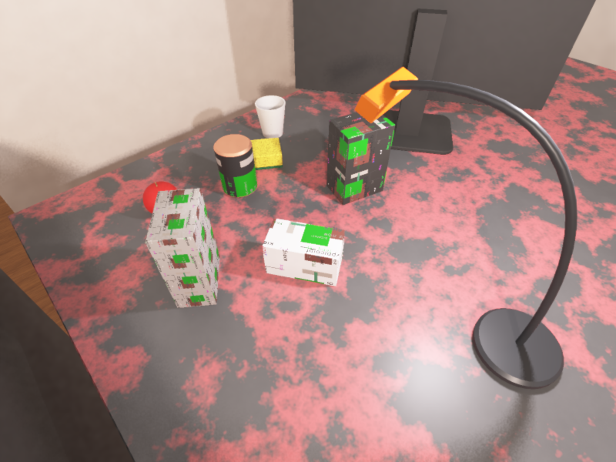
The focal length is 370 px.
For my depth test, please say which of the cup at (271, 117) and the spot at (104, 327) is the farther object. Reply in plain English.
Of the cup at (271, 117) and the spot at (104, 327), the one farther from the camera is the cup at (271, 117).

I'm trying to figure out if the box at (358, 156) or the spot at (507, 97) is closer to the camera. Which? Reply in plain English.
Comparing the box at (358, 156) with the spot at (507, 97), the nearer to the camera is the box at (358, 156).

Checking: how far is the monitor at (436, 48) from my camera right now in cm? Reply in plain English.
Along the camera's viewing axis, the monitor at (436, 48) is 76.4 cm out.

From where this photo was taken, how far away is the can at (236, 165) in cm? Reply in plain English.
Relative to the camera, the can at (236, 165) sits at a depth of 71.5 cm.

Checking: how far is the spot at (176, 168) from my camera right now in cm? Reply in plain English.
Measured from the camera, the spot at (176, 168) is 84.9 cm away.

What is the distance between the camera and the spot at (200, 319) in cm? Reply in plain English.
The spot at (200, 319) is at a depth of 58.7 cm.

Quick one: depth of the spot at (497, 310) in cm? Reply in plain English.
Relative to the camera, the spot at (497, 310) sits at a depth of 57.4 cm.

